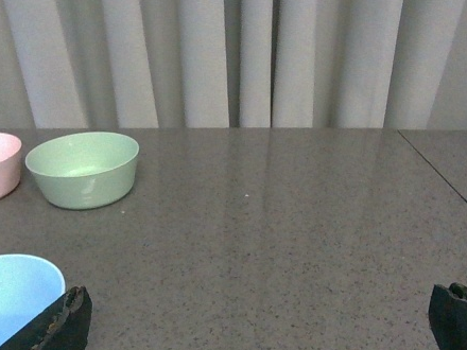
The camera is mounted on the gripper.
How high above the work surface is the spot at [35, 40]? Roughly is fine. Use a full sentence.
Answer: The spot at [35, 40] is 130 millimetres above the work surface.
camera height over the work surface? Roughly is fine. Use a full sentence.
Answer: The lens's height over the work surface is 229 millimetres.
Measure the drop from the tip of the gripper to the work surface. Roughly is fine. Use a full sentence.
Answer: The fingertips are 159 millimetres off the work surface.
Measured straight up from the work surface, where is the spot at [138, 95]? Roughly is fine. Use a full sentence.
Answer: Measured up from the work surface, the spot at [138, 95] is at 47 millimetres.
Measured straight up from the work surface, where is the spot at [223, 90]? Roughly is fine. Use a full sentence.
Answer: Measured up from the work surface, the spot at [223, 90] is at 55 millimetres.
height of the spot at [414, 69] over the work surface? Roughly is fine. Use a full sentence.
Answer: The spot at [414, 69] is 88 millimetres above the work surface.
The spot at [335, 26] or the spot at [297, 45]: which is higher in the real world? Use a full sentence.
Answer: The one that's higher is the spot at [335, 26].
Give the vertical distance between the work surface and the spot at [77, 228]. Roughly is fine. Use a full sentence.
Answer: The spot at [77, 228] is 0 millimetres above the work surface.
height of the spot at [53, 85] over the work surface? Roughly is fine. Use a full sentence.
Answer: Measured up from the work surface, the spot at [53, 85] is at 65 millimetres.
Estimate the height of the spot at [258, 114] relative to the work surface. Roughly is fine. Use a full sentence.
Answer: Relative to the work surface, the height of the spot at [258, 114] is 19 millimetres.
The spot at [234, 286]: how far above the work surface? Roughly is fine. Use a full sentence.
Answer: Measured up from the work surface, the spot at [234, 286] is at 0 millimetres.
